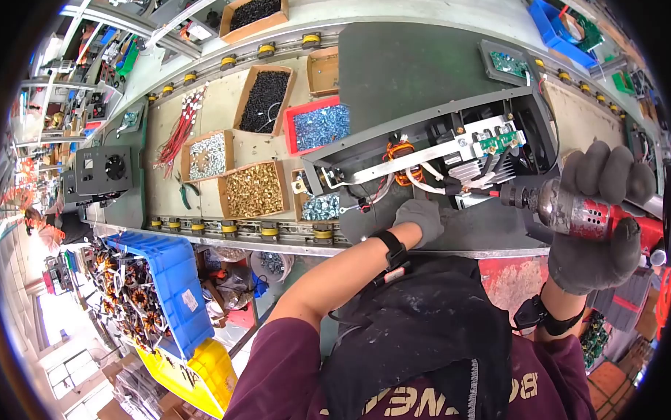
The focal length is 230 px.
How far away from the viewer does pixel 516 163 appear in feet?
1.126

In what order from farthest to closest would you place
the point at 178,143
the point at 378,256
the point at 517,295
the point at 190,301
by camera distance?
1. the point at 178,143
2. the point at 190,301
3. the point at 517,295
4. the point at 378,256

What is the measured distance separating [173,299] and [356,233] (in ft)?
2.006

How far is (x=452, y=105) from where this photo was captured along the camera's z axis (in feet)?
0.867

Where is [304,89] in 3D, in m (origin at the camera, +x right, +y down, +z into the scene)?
(-0.091, -0.354, 0.588)

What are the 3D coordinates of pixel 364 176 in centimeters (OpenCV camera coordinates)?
(4.4, -5.2, 34.6)

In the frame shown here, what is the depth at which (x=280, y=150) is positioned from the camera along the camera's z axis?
63.3 centimetres

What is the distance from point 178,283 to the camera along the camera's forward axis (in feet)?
1.880

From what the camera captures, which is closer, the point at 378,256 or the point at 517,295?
the point at 378,256

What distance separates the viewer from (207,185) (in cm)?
70.4

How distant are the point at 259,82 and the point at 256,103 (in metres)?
0.076

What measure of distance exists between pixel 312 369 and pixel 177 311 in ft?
2.051

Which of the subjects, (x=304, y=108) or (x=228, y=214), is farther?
(x=228, y=214)

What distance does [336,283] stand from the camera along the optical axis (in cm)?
28.6

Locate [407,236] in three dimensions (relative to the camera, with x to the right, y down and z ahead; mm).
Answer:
(111, 40, 333)

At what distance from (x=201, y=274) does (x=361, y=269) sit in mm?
1197

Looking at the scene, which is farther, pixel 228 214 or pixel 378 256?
pixel 228 214

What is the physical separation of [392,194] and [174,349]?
0.935 m

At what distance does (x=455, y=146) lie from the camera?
1.019ft

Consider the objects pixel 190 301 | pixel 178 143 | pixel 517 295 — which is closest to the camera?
pixel 517 295

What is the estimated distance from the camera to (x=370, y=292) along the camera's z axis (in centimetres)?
36.3

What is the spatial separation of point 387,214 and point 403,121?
26.2 centimetres

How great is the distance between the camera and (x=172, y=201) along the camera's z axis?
2.542 ft
